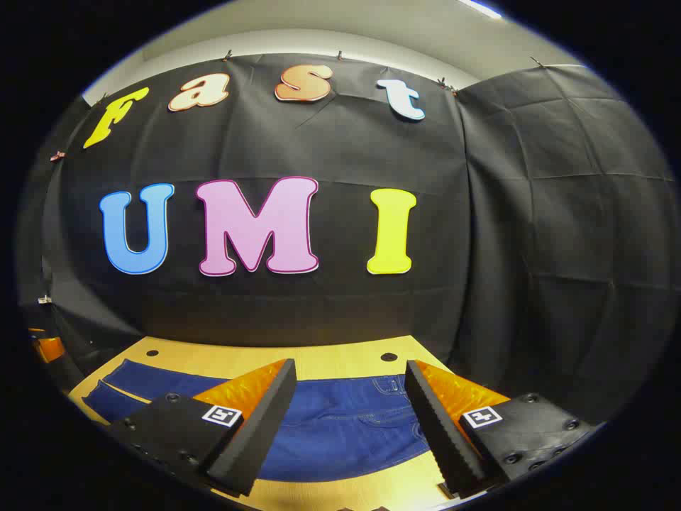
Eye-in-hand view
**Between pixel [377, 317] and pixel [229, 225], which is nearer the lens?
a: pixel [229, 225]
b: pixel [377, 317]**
a

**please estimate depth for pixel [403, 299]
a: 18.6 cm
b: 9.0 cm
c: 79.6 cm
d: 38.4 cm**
c

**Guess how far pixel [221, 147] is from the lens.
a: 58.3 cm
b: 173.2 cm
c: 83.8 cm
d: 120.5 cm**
a

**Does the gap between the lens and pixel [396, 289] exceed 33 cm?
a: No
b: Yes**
b

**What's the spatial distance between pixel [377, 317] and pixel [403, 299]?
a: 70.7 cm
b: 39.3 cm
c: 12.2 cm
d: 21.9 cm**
c

